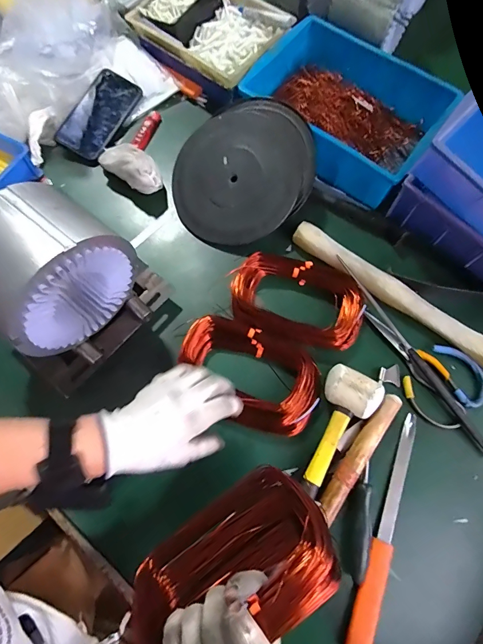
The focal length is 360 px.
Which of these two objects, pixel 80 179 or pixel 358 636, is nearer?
pixel 358 636

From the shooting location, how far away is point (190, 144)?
1.869ft

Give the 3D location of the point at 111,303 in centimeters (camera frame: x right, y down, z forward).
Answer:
(-16.0, -2.2, 44.7)

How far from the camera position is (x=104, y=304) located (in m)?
0.436

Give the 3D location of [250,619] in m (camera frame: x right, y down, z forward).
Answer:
(0.006, 0.205, 0.249)

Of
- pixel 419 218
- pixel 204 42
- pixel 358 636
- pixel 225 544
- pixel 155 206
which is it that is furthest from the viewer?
pixel 204 42

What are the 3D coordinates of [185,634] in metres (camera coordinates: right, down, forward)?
(-0.040, 0.224, 0.260)

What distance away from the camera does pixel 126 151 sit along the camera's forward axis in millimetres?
562

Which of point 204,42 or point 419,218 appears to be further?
point 204,42

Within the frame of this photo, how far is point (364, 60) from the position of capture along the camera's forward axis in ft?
1.962

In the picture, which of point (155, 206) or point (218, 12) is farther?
point (218, 12)

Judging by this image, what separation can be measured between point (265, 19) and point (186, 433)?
72.4cm

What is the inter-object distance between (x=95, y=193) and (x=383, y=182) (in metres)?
0.455

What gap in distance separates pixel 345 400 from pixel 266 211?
0.292 metres

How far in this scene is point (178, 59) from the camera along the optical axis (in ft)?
2.152

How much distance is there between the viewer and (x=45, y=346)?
0.390 meters

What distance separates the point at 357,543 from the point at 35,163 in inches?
29.26

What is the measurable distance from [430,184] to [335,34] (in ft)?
1.064

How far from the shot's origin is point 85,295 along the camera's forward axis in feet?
1.313

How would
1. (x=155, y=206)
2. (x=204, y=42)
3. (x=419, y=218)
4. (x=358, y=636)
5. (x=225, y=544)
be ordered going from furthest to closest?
(x=204, y=42)
(x=155, y=206)
(x=419, y=218)
(x=358, y=636)
(x=225, y=544)

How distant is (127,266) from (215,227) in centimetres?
18.1

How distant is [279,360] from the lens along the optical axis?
0.500 metres

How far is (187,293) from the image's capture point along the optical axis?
0.542m
